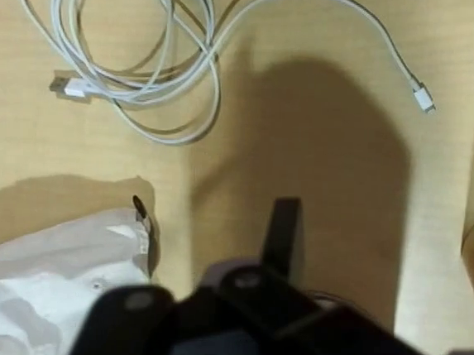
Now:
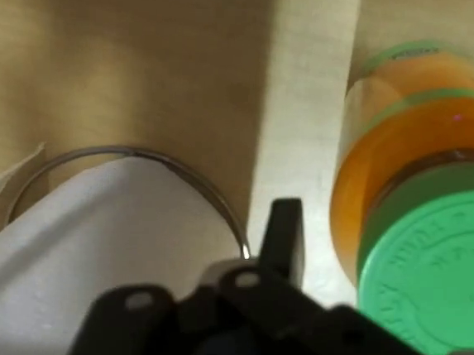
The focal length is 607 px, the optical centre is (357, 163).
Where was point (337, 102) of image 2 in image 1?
[455, 247]
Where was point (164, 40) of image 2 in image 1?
[331, 217]
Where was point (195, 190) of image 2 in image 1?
hidden
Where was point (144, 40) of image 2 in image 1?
[316, 218]
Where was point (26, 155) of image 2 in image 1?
hidden
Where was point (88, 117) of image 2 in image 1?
hidden
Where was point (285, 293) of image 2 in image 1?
on the gripper
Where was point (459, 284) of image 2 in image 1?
out of view
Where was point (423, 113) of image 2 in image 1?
out of view
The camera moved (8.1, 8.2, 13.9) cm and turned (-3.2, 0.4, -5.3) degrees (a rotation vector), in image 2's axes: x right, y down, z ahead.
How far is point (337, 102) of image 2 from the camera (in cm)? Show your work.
Match in image 1: (455, 247)
Lens distortion: small
With the camera's turn undone = (455, 247) rotated by (3.2, -0.4, 5.3) degrees = (443, 221)
Shift in y = 221 - 102 = 119 px
Pixels from centre = 221 - 163 = 58 px
Depth = (focal length × move down - pixels from centre × move ahead) / shift = (607 × 8.2 - 58 × 13.9) / 119 = (4977.4 - 806.2) / 119 = 4171.2 / 119 = 35.1 cm
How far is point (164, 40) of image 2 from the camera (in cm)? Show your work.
Match in image 1: (331, 217)
Lens distortion: small
With the camera's turn undone = (331, 217) rotated by (3.2, -0.4, 5.3) degrees = (324, 180)
Shift in x = 324 - 164 = 160 px
Pixels from centre = 324 - 357 = -33 px
Depth = (focal length × move right - pixels from centre × move ahead) / shift = (607 × 8.1 - (-33) × 13.9) / 160 = (4916.7 - (-458.7)) / 160 = 5375.4 / 160 = 33.6 cm
